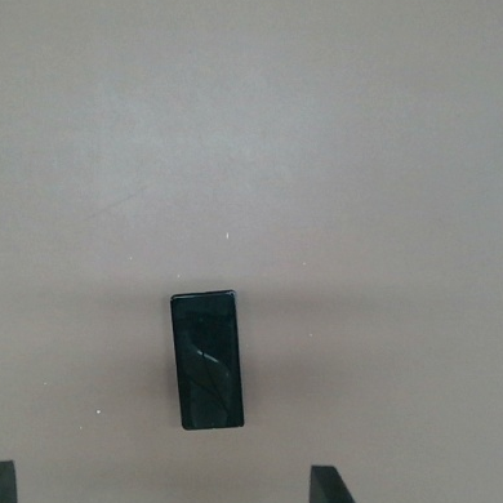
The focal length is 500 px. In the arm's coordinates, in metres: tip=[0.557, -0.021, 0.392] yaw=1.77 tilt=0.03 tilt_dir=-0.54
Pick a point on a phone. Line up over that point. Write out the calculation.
Phone: pixel (204, 317)
Going straight down, the gripper lands at: (194, 300)
Offset right in the picture ≈ 0.010 m
Offset up in the picture ≈ -0.019 m
Picture right, in the arm's axes = (cos(yaw), sin(yaw)) = (cos(1.77), sin(1.77)) = (-0.198, 0.980)
Picture up, in the arm's axes = (-sin(yaw), cos(yaw)) = (-0.980, -0.198)
Move = offset right × picture right + offset up × picture up = 0.010 × (-0.198, 0.980) + (-0.019) × (-0.980, -0.198) = (0.017, 0.014) m
Target = tip + move = (0.557, -0.021) + (0.017, 0.014) = (0.574, -0.007) m
Length of the move = √(0.017² + 0.014²) = 0.022 m
Lined up before moving (within 0.02 m)? 0.022 ≥ 0.02, so no
